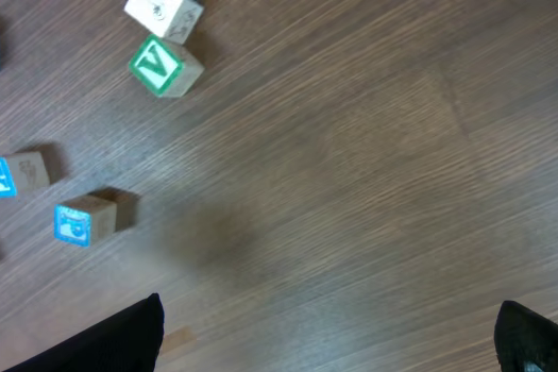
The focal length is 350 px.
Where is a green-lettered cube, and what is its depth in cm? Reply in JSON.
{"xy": [164, 65], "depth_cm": 22.3}
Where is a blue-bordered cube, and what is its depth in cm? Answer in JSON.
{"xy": [85, 214], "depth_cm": 25.9}
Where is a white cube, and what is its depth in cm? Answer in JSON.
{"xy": [168, 16], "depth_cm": 21.5}
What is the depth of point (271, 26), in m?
0.240
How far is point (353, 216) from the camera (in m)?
0.271
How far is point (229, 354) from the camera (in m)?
0.319
